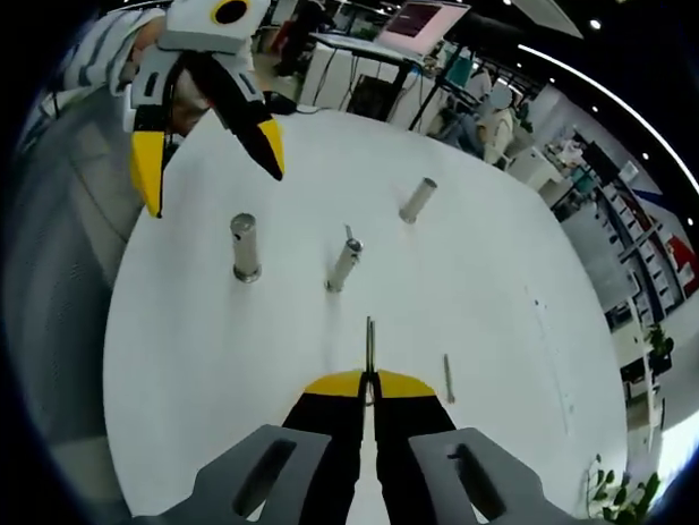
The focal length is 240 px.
the spot at (550, 188) camera depth: 245 centimetres
the spot at (297, 443) camera depth: 5 centimetres
the spot at (262, 171) camera depth: 29 centimetres
the spot at (385, 129) camera depth: 49 centimetres
the spot at (441, 267) camera depth: 29 centimetres
